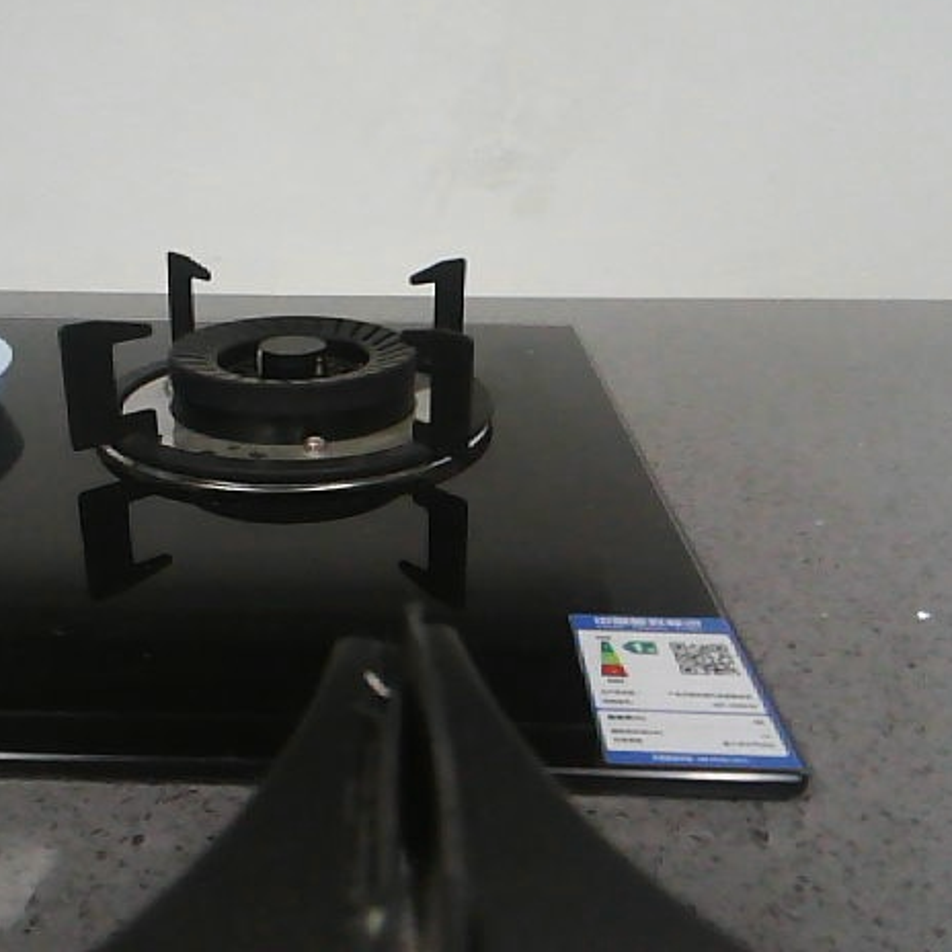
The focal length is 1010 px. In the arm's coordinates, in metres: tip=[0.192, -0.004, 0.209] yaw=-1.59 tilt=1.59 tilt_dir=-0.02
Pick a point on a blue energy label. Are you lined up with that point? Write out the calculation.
Blue energy label: at (682, 690)
Spot straight below the gripper: below the image
Gap right in the image: about 0.072 m
Gap up in the image: about 0.127 m
Image right, in the arm's axes = (cos(yaw), sin(yaw)) = (cos(-1.59), sin(-1.59)) = (-0.019, -1.000)
Image up, in the arm's axes = (-sin(yaw), cos(yaw)) = (1.000, -0.019)
Move = gap right * image right + gap up * image up = 0.072 * (-0.019, -1.000) + 0.127 * (1.000, -0.019) = (0.126, -0.074) m
Target = tip + move = (0.192, -0.004) + (0.126, -0.074) = (0.318, -0.078) m
Length of the move = sqrt(0.126^2 + (-0.074)^2) = 0.146 m
Lined up (within 0.02 m)? 0.146 >= 0.02, so no
